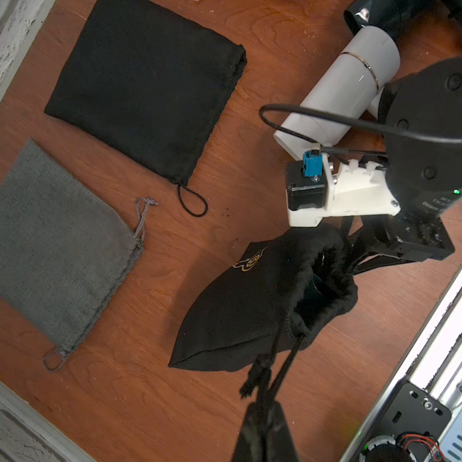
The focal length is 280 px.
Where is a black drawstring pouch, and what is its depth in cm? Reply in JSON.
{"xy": [151, 72], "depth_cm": 40.0}
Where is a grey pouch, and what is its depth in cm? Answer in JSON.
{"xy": [52, 248], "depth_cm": 41.6}
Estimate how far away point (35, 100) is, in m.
0.43
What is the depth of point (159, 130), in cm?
39.5
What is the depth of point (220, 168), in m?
0.40
